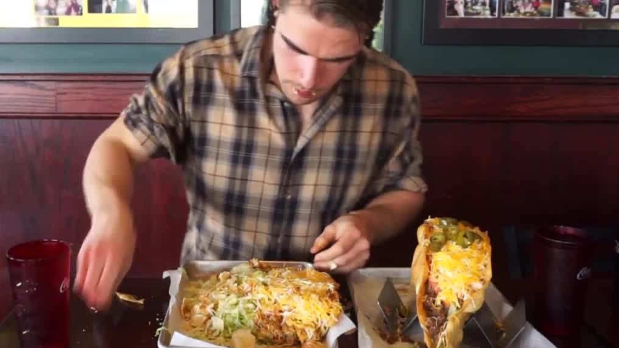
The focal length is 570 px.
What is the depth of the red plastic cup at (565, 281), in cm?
110.4
